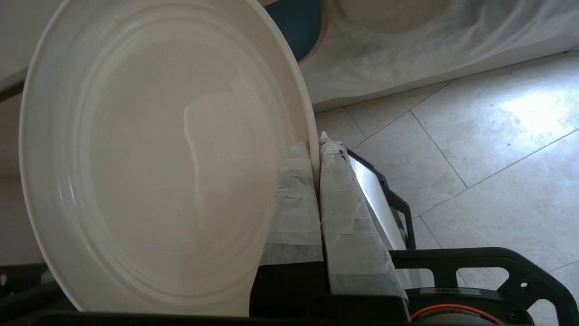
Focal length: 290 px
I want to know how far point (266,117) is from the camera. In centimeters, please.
It's about 17 cm away.
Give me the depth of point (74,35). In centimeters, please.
Somewhere near 17 cm.
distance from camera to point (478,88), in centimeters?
Looks like 96 cm.
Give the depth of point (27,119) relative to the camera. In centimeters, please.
About 17 cm.
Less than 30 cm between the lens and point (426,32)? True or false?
false
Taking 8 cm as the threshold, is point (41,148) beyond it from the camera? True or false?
true
